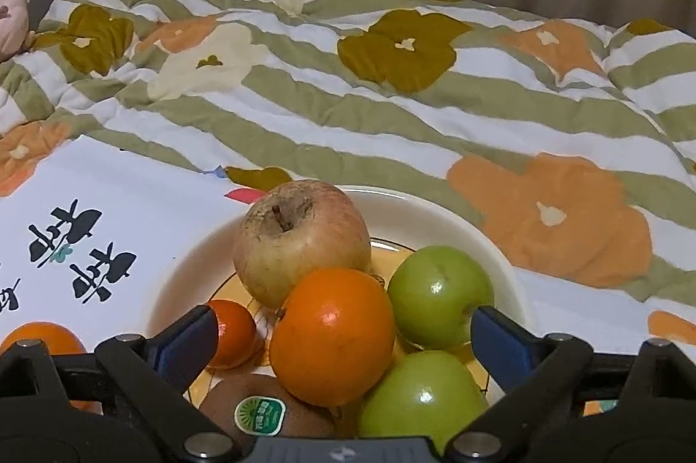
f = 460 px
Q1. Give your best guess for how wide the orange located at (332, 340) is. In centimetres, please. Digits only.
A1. 4.7

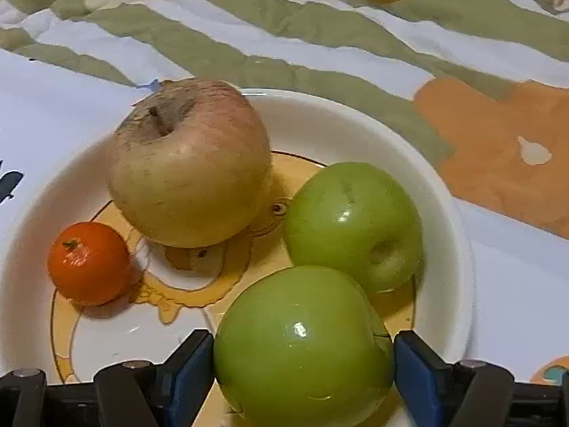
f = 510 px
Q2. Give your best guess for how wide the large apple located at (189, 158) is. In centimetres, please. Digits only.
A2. 6.5

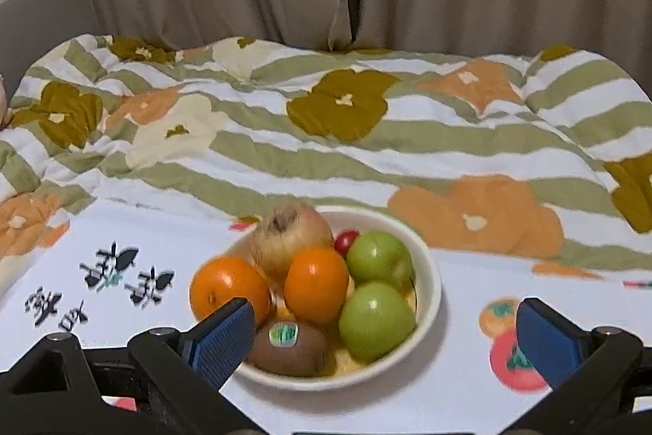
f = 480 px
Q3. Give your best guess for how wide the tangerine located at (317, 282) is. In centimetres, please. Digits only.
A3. 4.6

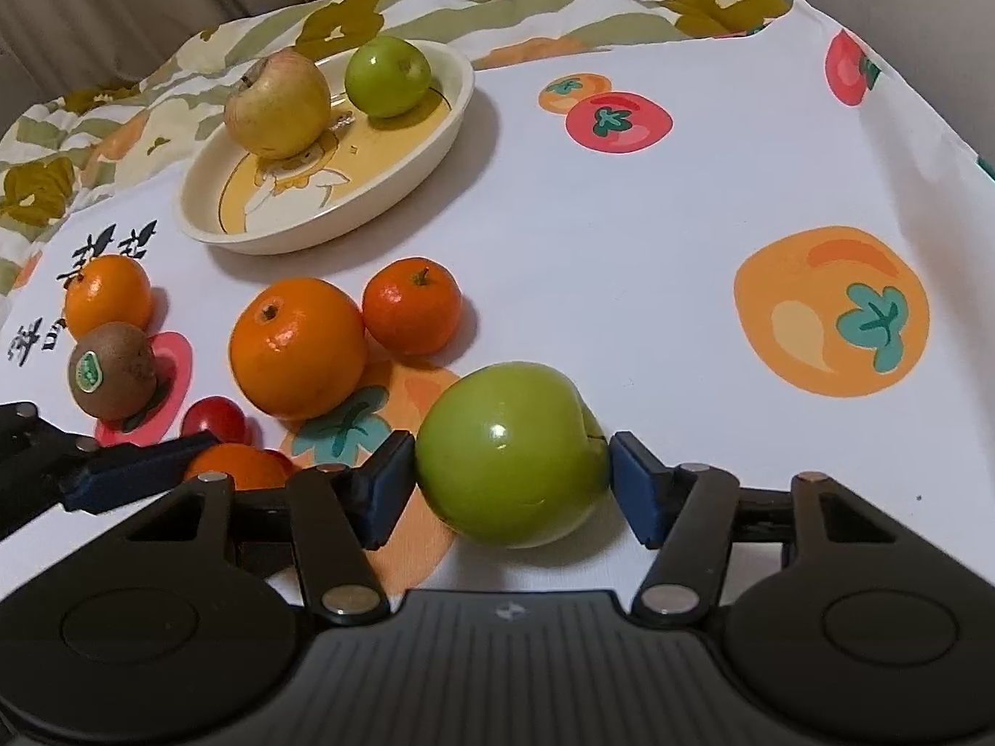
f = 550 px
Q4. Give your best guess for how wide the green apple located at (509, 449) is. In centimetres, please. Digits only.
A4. 4.6

